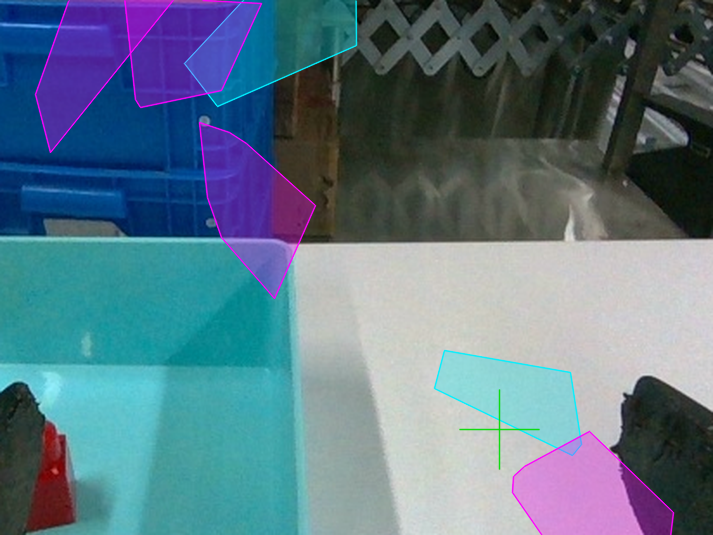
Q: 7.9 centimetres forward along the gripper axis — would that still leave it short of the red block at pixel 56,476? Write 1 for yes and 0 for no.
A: 1
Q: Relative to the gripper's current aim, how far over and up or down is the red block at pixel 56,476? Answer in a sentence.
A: Lining up the fingers on the red block at pixel 56,476 means moving them 11.5 centimetres left and 21.3 centimetres down.
